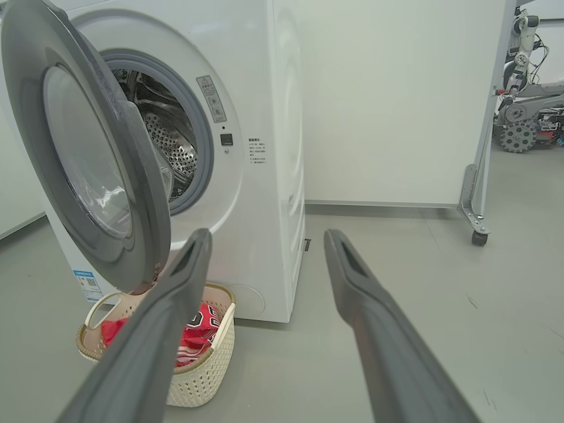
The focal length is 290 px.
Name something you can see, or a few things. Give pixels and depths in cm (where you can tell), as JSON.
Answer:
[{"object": "steel drum", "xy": [168, 147]}, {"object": "cream basket", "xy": [206, 370], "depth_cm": 50.5}, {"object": "white washing machine", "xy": [262, 206], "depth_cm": 58.5}, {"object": "wheeled white partition", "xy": [473, 229]}, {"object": "red clothes", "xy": [197, 328]}]

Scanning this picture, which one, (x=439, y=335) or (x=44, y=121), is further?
(x=439, y=335)

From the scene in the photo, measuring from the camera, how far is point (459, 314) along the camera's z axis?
0.760m

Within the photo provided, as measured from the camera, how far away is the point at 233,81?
1.671ft

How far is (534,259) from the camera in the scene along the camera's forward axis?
3.130 feet

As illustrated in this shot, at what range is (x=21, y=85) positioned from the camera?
19.26 inches

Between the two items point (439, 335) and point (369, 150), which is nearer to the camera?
point (439, 335)

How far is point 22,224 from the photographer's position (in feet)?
3.758

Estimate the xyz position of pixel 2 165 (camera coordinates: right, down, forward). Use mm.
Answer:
(-1163, -196, 1092)

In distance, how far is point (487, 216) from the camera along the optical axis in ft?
4.092

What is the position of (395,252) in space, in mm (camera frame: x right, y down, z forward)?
(396, 148, 1043)

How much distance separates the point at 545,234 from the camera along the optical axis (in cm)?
108.5

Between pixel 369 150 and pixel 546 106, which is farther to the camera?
pixel 546 106

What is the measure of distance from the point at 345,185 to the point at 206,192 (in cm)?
73.3

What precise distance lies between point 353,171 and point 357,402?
842 millimetres

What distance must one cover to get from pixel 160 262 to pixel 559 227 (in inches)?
55.35

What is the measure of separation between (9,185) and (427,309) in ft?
5.327

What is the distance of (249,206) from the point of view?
1.928 ft
